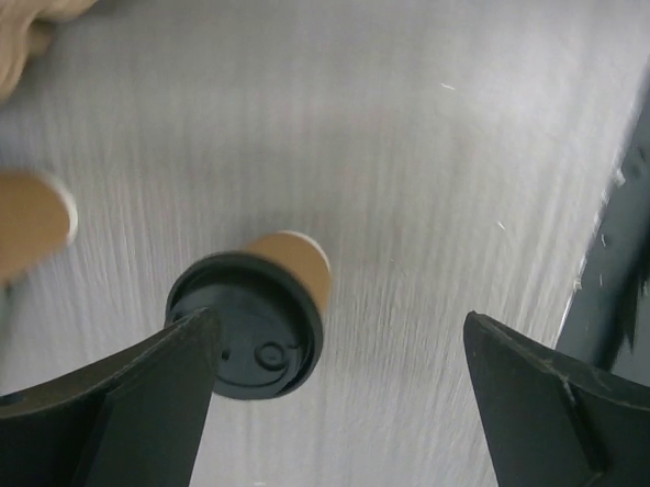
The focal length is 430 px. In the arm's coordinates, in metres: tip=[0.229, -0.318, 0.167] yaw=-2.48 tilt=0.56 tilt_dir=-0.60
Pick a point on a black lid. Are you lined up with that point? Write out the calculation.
Black lid: at (269, 317)
Spot straight below the gripper: (387, 216)
Error right in the picture: about -0.046 m
Error up in the picture: about -0.029 m
Picture right, in the arm's axes = (cos(yaw), sin(yaw)) = (cos(-2.48), sin(-2.48)) = (-0.789, -0.614)
Picture up, in the arm's axes = (-sin(yaw), cos(yaw)) = (0.614, -0.789)
Move = error right * picture right + error up * picture up = -0.046 * (-0.789, -0.614) + (-0.029) * (0.614, -0.789) = (0.018, 0.051) m
Target = tip + move = (0.229, -0.318) + (0.018, 0.051) = (0.247, -0.267) m
Distance to move = sqrt(0.018^2 + 0.051^2) = 0.054 m
Lined up (within 0.02 m)? 0.054 >= 0.02, so no
